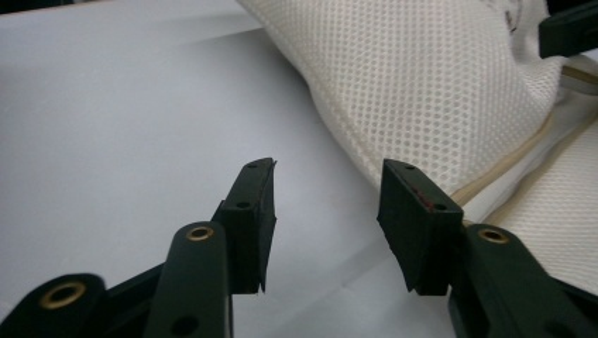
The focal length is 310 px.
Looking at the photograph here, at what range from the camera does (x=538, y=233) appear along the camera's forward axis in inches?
6.46

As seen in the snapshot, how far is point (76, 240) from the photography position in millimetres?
151

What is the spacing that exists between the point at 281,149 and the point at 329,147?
0.105 ft

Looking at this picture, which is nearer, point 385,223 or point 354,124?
point 385,223

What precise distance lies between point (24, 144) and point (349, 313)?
0.725 ft

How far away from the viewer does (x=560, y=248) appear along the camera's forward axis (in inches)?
6.27

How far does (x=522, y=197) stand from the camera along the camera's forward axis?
0.176m

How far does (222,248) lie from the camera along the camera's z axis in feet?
0.206

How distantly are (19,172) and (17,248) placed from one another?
0.056 m

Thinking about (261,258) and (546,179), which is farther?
(546,179)

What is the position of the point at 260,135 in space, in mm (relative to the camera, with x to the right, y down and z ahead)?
(-27, -23, 209)

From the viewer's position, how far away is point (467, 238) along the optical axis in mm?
66

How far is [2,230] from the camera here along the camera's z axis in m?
0.153

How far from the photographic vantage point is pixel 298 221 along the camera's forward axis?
16.4cm

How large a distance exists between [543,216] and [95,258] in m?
0.236

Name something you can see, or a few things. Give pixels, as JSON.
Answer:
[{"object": "mesh bag", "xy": [437, 90]}]

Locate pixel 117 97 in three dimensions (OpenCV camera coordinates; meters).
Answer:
(-0.138, -0.055, 0.232)
